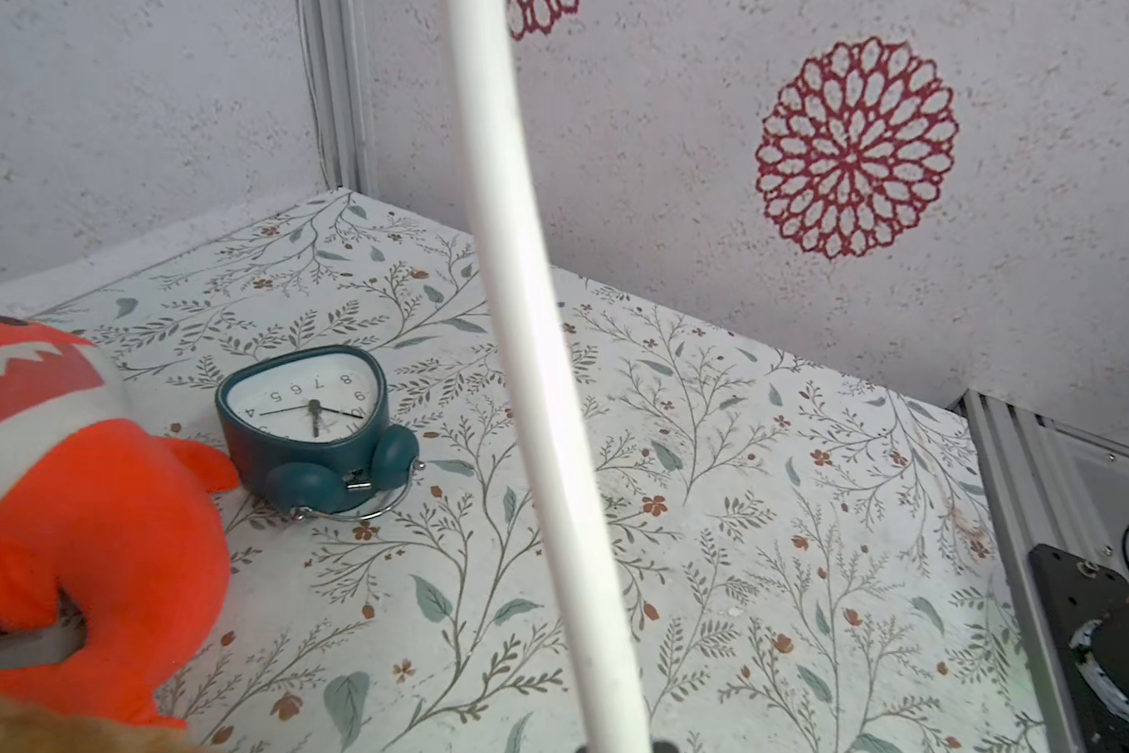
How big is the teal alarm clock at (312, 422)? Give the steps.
Real span ≈ 9.3 cm
Edges: (283, 355), (350, 509)
Apparent span = √((350 - 283)² + (509 - 355)²) = 168 px
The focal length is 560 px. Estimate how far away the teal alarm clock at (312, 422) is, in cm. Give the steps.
Distance = focal length · real span / apparent span = 560 · 9.3 / 168 = 31.0 cm
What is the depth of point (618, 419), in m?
0.437
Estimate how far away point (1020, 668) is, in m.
0.353
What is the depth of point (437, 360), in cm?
43.8
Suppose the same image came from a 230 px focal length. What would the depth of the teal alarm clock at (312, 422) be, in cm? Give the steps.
Distance = focal length · real span / apparent span = 230 · 9.3 / 168 = 12.7 cm
